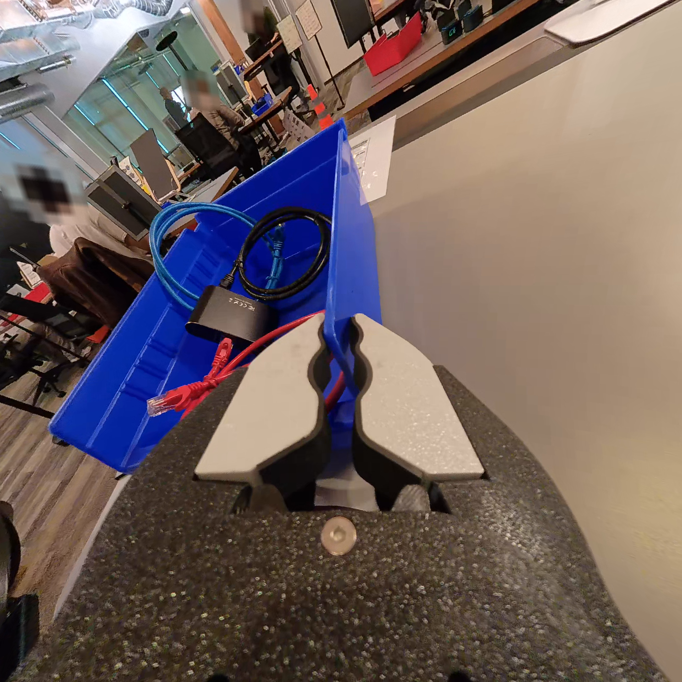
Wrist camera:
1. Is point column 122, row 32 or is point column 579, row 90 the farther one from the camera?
point column 122, row 32
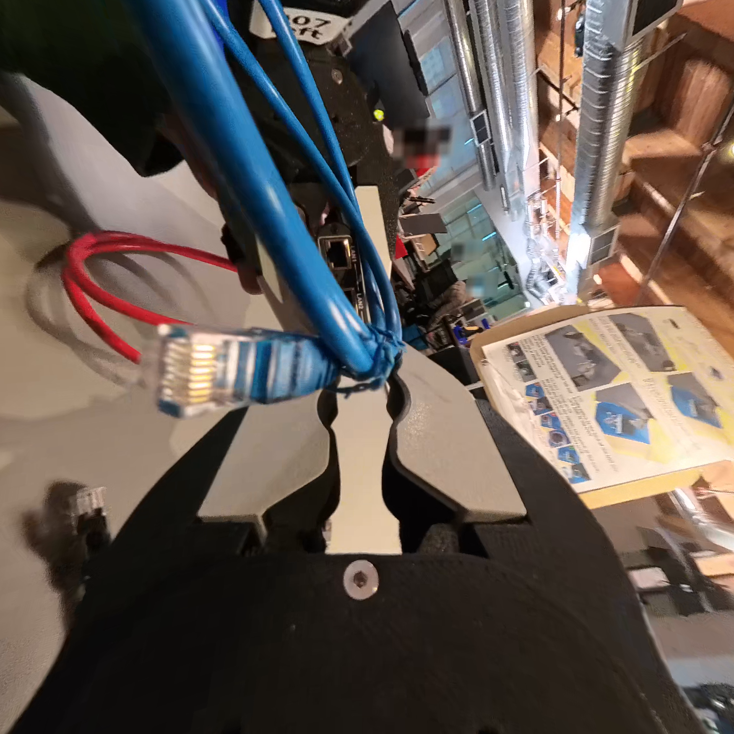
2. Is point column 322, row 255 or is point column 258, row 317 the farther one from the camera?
point column 258, row 317
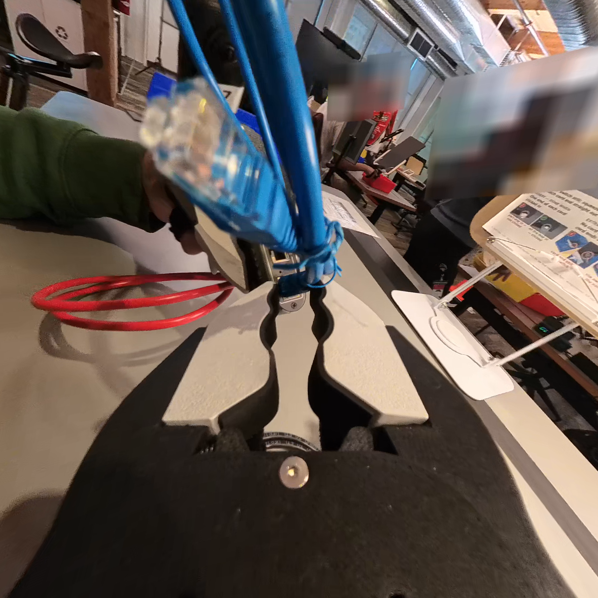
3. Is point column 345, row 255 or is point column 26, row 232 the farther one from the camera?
point column 345, row 255
